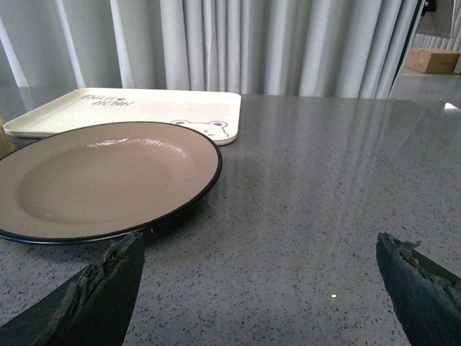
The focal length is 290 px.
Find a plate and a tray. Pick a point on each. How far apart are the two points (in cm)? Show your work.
Plate: at (101, 176), depth ≈ 32.7 cm
Tray: at (130, 111), depth ≈ 57.8 cm
Offset in the image plane ≈ 14.3 cm
Depth offset = 57.8 - 32.7 = 25.1 cm
Distance = sqrt(offset in the image plane^2 + depth offset^2) = sqrt(14.3^2 + 25.1^2) = 28.9 cm
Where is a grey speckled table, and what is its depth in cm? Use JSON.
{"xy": [324, 181], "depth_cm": 36.1}
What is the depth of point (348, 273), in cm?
23.2
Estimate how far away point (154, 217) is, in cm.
21.7
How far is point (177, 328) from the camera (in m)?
0.19
